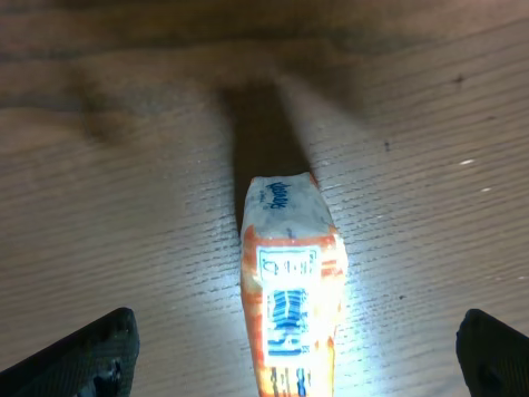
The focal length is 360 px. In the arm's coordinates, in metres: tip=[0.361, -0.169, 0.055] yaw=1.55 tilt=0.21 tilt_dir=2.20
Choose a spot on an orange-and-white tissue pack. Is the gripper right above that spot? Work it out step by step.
Orange-and-white tissue pack: pixel (295, 262)
Spot straight below the gripper: (284, 302)
Offset right in the image: about 0.004 m
Offset up in the image: about 0.013 m
Image right, in the arm's axes = (cos(yaw), sin(yaw)) = (cos(1.55), sin(1.55)) = (0.021, 1.000)
Image up, in the arm's axes = (-sin(yaw), cos(yaw)) = (-1.000, 0.021)
Move = offset right * image right + offset up * image up = 0.004 * (0.021, 1.000) + 0.013 * (-1.000, 0.021) = (-0.013, 0.004) m
New position = tip + move = (0.361, -0.169) + (-0.013, 0.004) = (0.348, -0.165) m
Length of the move = sqrt((-0.013)^2 + 0.004^2) = 0.014 m
Lined up (within 0.02 m)? 0.014 < 0.02, so yes
